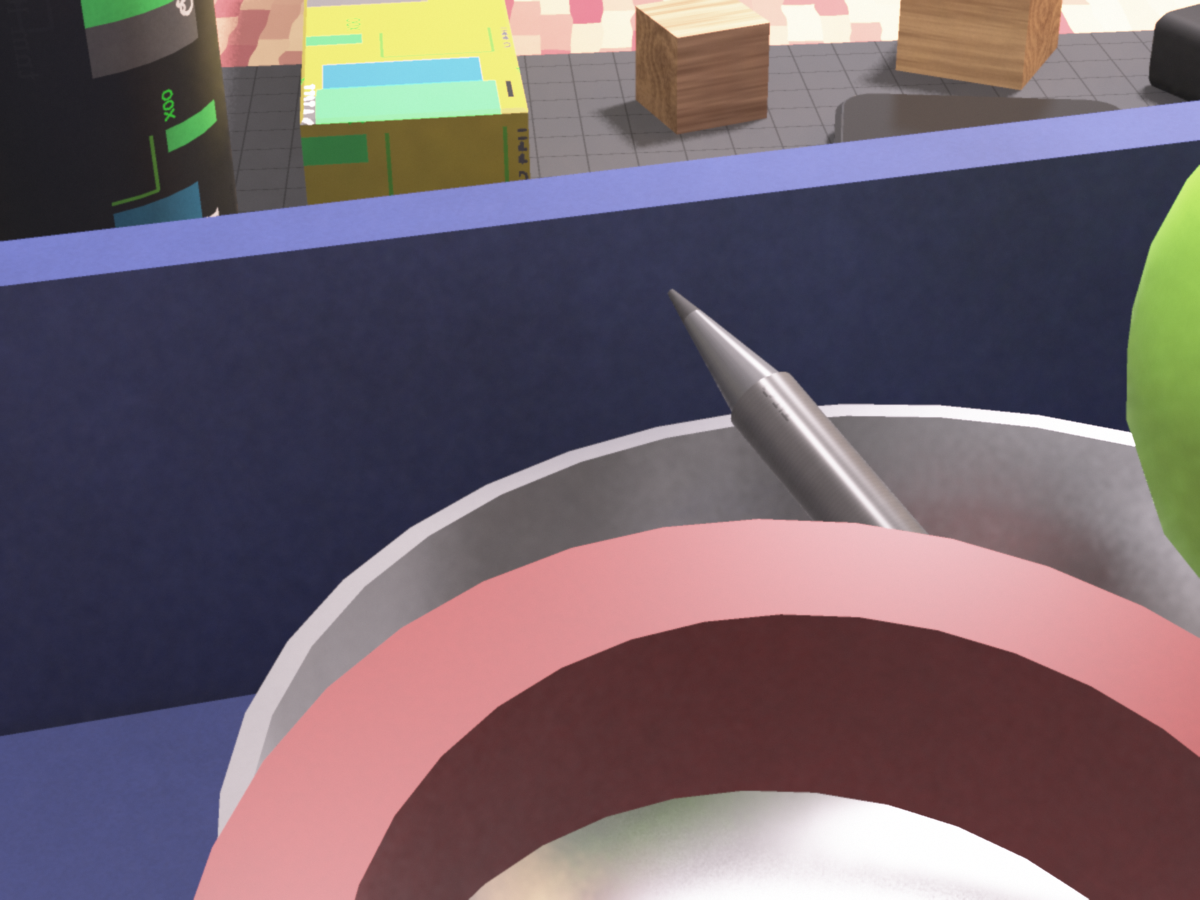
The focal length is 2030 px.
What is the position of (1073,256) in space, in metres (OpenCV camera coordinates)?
(0.070, -0.029, 0.302)

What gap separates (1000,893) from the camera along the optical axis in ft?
0.855

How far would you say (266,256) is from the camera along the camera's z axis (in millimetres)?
269

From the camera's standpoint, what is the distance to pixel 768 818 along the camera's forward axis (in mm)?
269

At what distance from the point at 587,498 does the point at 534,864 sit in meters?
0.047

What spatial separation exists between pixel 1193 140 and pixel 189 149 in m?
0.176

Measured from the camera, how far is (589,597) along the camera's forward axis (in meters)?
0.170

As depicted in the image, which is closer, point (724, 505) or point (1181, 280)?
point (1181, 280)

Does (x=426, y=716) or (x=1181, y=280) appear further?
(x=1181, y=280)

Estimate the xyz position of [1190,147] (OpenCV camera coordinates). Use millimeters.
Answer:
(86, -44, 297)

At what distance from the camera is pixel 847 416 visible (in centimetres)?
27.2

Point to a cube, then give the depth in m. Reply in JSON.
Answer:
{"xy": [701, 63], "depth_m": 0.484}

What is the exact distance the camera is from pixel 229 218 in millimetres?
278

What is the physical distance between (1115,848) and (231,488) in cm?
14.9

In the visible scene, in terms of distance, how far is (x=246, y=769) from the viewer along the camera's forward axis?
21.2 centimetres

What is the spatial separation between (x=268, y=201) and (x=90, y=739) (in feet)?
0.631

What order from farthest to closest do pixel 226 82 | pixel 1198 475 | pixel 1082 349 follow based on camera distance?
pixel 226 82 > pixel 1082 349 > pixel 1198 475

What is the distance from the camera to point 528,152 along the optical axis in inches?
16.04
